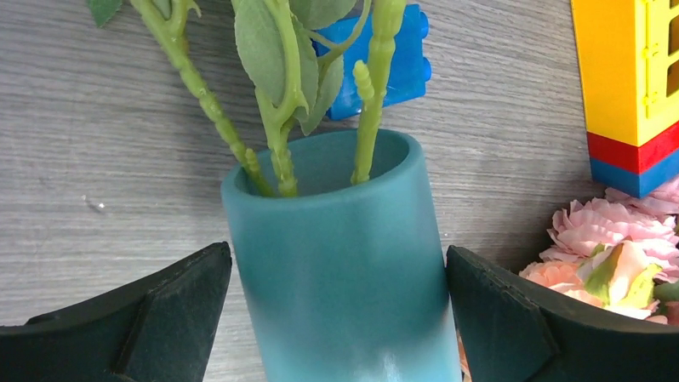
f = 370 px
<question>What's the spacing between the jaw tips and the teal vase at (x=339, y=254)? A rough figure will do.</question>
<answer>I estimate 0.05 metres.</answer>
